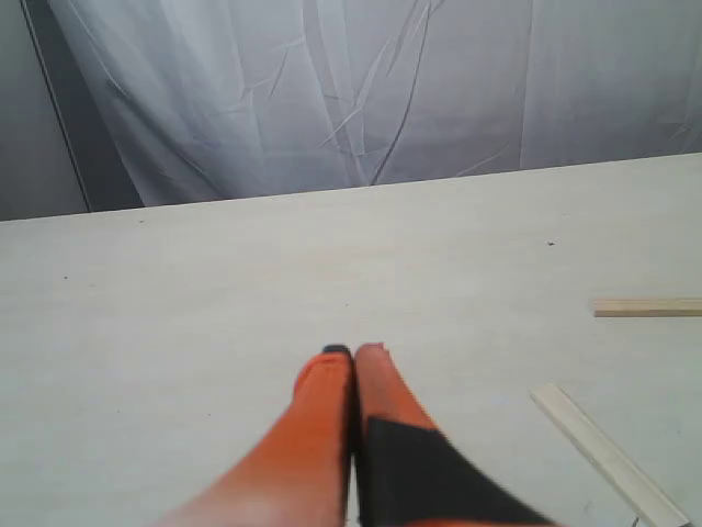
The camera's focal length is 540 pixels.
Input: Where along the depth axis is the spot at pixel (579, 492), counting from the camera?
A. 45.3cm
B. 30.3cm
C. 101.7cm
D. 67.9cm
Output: B. 30.3cm
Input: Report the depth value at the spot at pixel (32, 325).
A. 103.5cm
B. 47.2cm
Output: B. 47.2cm
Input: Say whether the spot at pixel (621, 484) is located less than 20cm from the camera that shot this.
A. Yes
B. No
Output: B. No
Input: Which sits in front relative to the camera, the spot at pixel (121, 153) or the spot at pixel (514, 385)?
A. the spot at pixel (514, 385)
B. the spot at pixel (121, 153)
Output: A. the spot at pixel (514, 385)
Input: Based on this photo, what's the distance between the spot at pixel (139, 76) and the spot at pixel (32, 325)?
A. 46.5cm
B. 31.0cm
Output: A. 46.5cm
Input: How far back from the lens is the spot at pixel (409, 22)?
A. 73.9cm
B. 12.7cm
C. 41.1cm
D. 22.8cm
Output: A. 73.9cm
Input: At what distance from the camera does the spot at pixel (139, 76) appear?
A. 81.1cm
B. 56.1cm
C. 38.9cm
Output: A. 81.1cm
